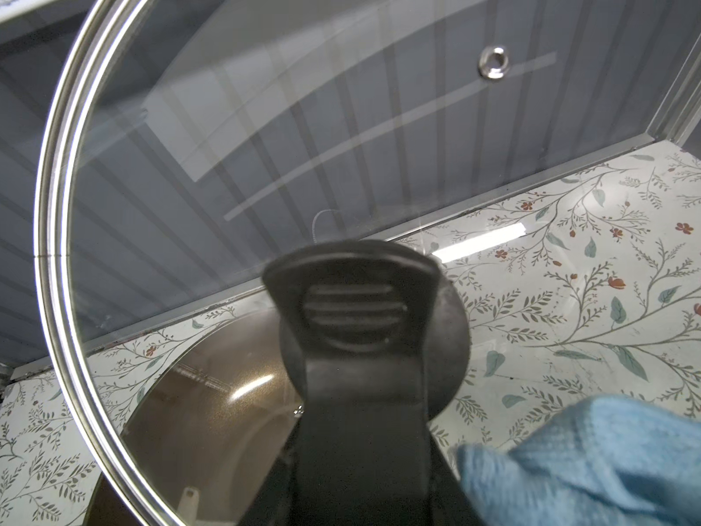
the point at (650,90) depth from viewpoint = 16.2 in.
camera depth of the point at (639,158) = 16.5 in.
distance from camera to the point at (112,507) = 10.9 in.
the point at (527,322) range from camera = 13.3 in.
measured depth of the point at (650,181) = 15.5 in.
